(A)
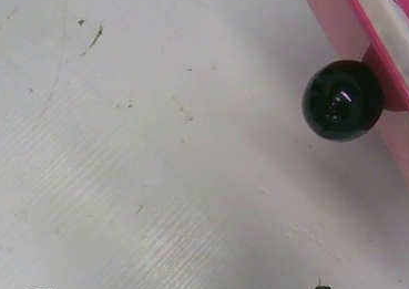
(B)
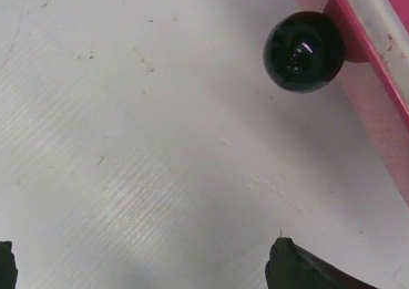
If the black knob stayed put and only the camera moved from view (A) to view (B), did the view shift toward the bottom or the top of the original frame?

the bottom

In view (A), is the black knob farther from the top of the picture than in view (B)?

yes

